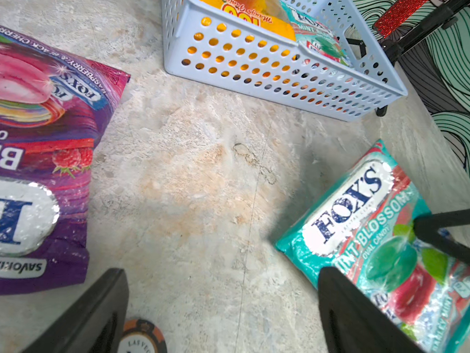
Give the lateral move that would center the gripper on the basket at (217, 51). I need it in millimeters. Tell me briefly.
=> Just about 4 millimetres left.
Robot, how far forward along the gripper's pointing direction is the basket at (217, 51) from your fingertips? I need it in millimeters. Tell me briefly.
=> Approximately 177 millimetres.
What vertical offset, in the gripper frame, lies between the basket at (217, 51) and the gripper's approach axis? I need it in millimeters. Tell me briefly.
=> 58 millimetres up in the wrist view.
